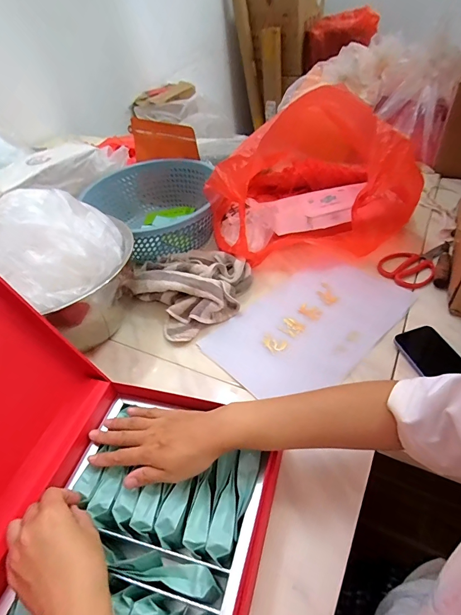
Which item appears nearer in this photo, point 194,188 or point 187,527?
point 187,527

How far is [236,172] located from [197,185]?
288 millimetres

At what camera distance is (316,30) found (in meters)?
2.02

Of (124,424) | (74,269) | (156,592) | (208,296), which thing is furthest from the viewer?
(208,296)

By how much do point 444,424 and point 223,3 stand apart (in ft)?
8.23

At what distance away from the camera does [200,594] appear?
0.32 meters

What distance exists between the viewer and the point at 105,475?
0.41 meters

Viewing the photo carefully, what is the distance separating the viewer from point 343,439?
360 mm

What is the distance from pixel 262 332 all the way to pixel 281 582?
35.0 centimetres

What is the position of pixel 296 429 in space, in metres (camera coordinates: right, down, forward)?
(0.069, 0.127, 0.361)

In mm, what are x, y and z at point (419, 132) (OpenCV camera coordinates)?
(516, -475, 970)

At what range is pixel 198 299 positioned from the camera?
634mm

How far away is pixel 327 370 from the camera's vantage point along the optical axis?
0.55m

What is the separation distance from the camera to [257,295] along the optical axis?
0.68 m

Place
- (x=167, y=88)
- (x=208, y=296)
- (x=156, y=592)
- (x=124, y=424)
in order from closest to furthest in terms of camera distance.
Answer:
(x=156, y=592)
(x=124, y=424)
(x=208, y=296)
(x=167, y=88)

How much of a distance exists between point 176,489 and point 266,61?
244.5 cm

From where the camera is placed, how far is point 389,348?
55.6 cm

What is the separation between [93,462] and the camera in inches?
16.11

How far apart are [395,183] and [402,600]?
64.0cm

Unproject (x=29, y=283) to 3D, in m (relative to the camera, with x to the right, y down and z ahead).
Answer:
(-0.264, -0.030, 0.483)

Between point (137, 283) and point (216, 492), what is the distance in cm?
40.5

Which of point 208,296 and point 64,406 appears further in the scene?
point 208,296
